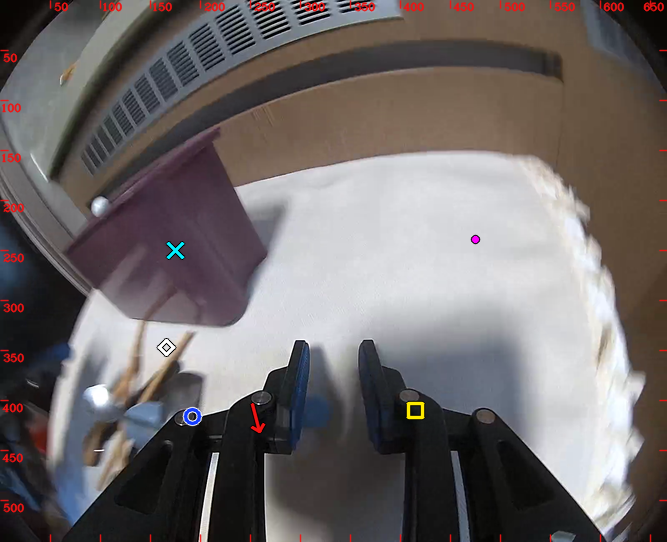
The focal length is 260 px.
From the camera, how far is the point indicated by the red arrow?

around 68mm

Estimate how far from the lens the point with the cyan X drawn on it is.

around 114mm

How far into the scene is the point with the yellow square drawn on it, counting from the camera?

around 70mm

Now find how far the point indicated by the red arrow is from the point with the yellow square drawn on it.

around 49mm

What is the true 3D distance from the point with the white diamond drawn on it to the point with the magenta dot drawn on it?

around 239mm

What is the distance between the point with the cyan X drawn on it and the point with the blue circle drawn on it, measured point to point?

around 85mm

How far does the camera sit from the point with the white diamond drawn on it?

around 172mm

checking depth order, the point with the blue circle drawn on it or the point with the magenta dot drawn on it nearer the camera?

the point with the blue circle drawn on it

